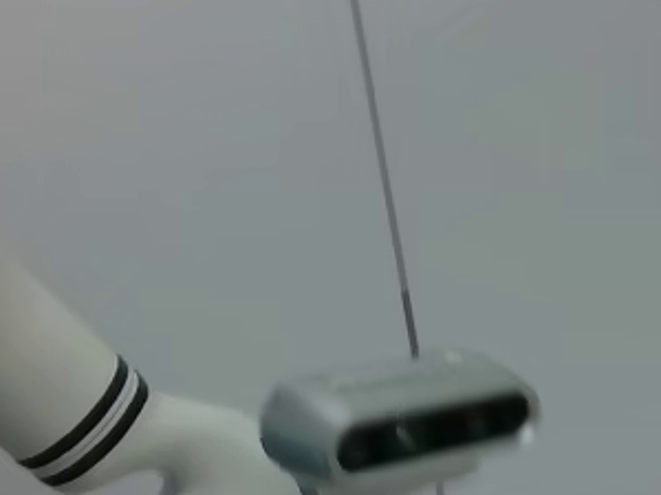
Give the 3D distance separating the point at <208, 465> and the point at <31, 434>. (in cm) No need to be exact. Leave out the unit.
8
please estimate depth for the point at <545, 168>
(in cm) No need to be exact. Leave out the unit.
90
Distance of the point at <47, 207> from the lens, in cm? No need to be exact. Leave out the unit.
87
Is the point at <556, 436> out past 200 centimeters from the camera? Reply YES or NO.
NO
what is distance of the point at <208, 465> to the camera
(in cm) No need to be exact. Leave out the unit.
60
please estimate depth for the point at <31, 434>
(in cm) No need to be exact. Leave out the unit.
57
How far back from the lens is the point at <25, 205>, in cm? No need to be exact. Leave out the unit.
87
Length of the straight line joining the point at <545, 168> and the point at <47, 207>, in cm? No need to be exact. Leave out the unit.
33
